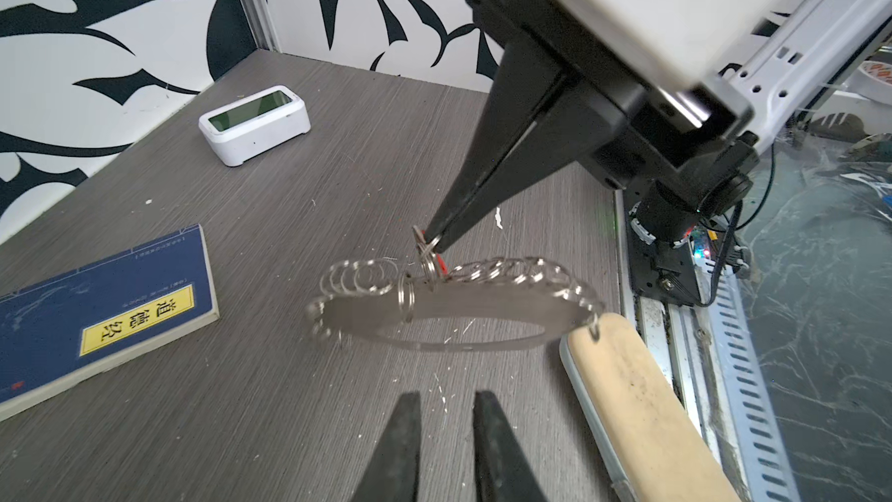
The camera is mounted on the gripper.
**If the yellow label near (159,310) is the target, is a rightward correction in the camera view the wrong move?**
yes

**Suppose a hand presses on the camera-view right side of the yellow label near (159,310) and shoves it sideways; will the yellow label near (159,310) go toward the gripper or away from the gripper?**
away from the gripper

**If the blue book near (66,328) were knocked straight sideways toward the farther of the photo's left and right edges, which edge would it head for, right or left?**
right

